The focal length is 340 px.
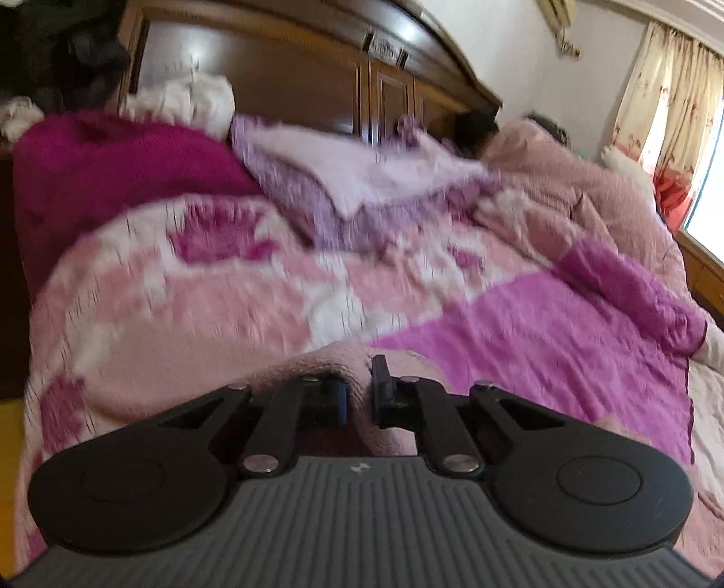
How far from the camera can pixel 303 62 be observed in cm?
78.1

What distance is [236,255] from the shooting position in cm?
31.9

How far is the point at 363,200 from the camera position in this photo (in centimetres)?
47.6

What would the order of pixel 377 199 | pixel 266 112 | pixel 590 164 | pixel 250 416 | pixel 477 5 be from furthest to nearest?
pixel 477 5 > pixel 590 164 > pixel 266 112 > pixel 377 199 > pixel 250 416

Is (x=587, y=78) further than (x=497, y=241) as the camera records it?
Yes

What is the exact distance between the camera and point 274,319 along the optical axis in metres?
0.260

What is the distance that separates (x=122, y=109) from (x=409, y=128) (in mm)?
925

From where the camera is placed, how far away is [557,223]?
0.628m

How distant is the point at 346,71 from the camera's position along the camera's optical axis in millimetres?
894

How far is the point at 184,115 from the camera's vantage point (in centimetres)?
40.0

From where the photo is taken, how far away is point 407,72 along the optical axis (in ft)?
3.718

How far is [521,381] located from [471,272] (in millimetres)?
231

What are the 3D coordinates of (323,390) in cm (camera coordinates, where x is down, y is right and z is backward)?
(3.3, -1.2, -10.1)

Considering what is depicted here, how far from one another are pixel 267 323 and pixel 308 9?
949 millimetres

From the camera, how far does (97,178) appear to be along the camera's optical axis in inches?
11.21

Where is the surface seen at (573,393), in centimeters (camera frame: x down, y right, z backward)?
(11.6, 22.3, -29.4)

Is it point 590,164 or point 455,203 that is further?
point 590,164

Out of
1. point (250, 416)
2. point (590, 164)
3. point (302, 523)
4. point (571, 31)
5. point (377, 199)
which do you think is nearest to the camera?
point (302, 523)

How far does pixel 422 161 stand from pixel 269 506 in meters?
0.684

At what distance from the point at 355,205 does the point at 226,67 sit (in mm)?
543

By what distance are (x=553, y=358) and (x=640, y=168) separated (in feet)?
7.810

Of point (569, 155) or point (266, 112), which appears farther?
point (569, 155)

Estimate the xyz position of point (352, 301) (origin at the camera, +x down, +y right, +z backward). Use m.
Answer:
(0.016, -0.009, -0.308)
